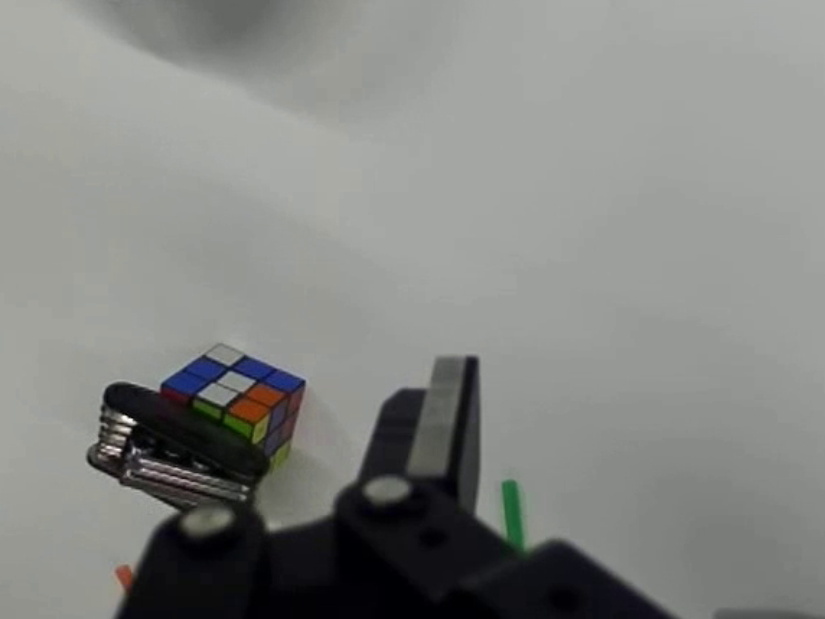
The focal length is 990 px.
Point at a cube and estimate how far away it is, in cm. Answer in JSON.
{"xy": [241, 391], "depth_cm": 50.3}
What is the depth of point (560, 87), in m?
0.443
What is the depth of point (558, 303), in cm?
47.9
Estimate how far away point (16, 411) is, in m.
0.598
